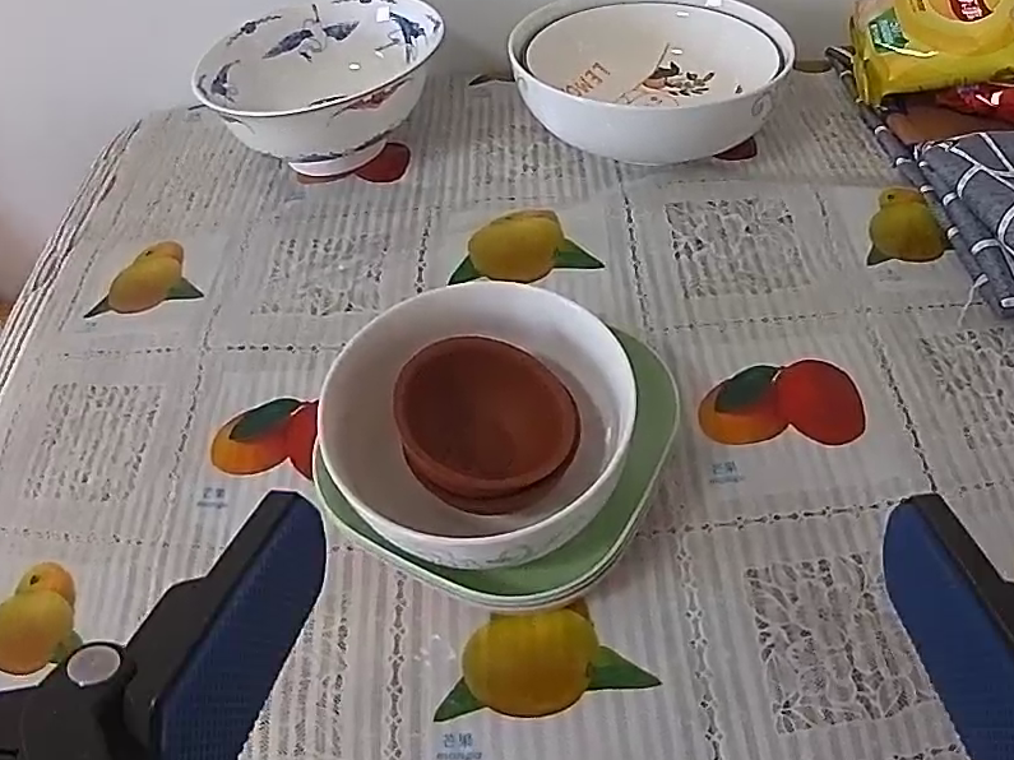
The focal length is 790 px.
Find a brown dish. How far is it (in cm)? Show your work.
Pixel: (486, 420)
Edges: (414, 354), (544, 484)
Size in the image = √((544 − 414)² + (484 − 354)²) = 184 px
Actual size ≈ 7.3 cm
Distance from the camera = focal length × actual size ÷ size in the image = 790 × 7.3 ÷ 184 = 31.3 cm
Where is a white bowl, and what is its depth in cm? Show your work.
Pixel: (359, 438)
Edges: (328, 372), (619, 469)
Size in the image = √((619 − 328)² + (469 − 372)²) = 307 px
Actual size ≈ 12.2 cm
Distance from the camera = focal length × actual size ÷ size in the image = 790 × 12.2 ÷ 307 = 31.4 cm
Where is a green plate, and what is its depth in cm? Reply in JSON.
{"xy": [556, 575], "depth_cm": 27.5}
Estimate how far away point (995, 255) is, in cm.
42.2
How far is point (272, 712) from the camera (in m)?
0.27
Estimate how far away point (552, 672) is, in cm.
28.6
